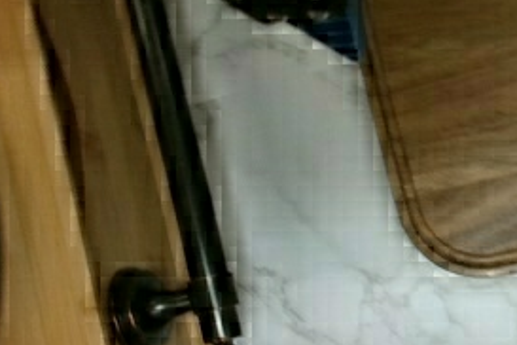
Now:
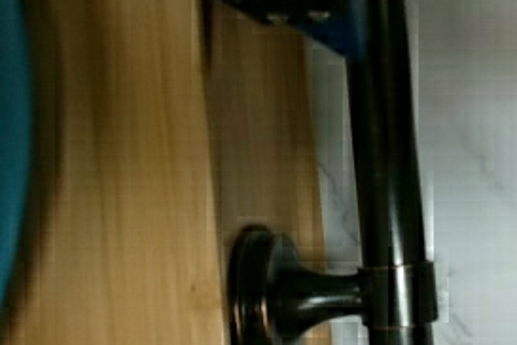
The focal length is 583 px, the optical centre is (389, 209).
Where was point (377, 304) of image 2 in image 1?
[198, 300]
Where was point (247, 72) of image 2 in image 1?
[115, 180]
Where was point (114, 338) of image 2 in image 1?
[45, 335]
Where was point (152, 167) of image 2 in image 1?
[54, 244]
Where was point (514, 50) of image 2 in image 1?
[303, 132]
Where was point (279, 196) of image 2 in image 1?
[151, 249]
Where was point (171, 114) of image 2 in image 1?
[60, 216]
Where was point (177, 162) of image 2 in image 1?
[66, 240]
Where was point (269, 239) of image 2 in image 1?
[136, 275]
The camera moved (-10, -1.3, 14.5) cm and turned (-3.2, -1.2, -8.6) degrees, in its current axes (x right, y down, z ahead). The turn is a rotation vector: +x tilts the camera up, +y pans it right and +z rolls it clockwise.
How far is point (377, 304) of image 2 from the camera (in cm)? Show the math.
Match in image 1: (198, 300)
Lens distortion: small
Without the rotation = (198, 300) rotated by (3.2, 1.2, 8.6) degrees = (204, 238)
Shift in x = 204 - 377 = -173 px
Pixels from centre = 204 - 389 = -185 px
Depth = (focal length · move right - pixels from centre · move ahead) / shift = (583 · (-10) - (-185) · 14.5) / (-173) = (-5830 - (-2682.5)) / (-173) = -3147.5 / (-173) = 18.2 cm
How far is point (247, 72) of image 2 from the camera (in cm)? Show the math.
Match in image 1: (115, 180)
Lens distortion: small
Without the rotation = (115, 180) rotated by (3.2, 1.2, 8.6) degrees = (138, 108)
Shift in x = 138 - 247 = -109 px
Pixels from centre = 138 - 389 = -251 px
Depth = (focal length · move right - pixels from centre · move ahead) / shift = (583 · (-10) - (-251) · 14.5) / (-109) = (-5830 - (-3639.5)) / (-109) = -2190.5 / (-109) = 20.1 cm
